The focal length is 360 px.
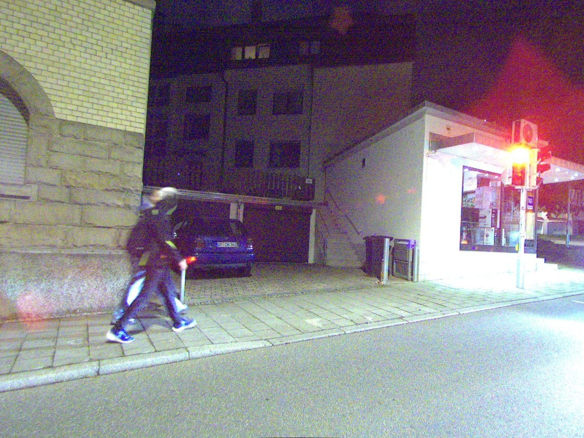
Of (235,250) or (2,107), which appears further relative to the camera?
(235,250)

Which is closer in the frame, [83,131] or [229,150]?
[83,131]

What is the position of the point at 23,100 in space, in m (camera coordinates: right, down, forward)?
(-3.67, -1.56, 5.03)

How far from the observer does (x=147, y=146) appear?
2136cm

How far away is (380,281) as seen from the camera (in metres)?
8.17

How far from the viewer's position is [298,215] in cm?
1367

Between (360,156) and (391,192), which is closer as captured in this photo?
(391,192)

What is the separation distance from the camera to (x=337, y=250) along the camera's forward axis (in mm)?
12752

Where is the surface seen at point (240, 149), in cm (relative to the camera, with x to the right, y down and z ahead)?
(-318, -415, 2253)

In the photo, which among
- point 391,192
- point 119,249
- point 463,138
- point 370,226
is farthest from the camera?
point 370,226

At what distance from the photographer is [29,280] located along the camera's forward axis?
5007 millimetres

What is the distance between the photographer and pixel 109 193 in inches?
217

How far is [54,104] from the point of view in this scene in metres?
5.20

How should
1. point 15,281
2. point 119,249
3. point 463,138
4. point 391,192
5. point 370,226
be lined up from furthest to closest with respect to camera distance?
point 370,226 → point 391,192 → point 463,138 → point 15,281 → point 119,249

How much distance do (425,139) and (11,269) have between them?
8510 millimetres

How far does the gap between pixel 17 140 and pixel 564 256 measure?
19.0m

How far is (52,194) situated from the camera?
517cm

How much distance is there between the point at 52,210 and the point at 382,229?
8.25 meters

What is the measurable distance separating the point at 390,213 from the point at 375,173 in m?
1.72

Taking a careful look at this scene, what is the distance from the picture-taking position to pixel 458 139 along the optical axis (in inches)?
321

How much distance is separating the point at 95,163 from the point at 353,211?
915cm

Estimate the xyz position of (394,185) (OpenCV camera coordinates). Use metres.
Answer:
(2.91, -0.91, 10.14)

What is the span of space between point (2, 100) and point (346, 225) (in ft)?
34.9
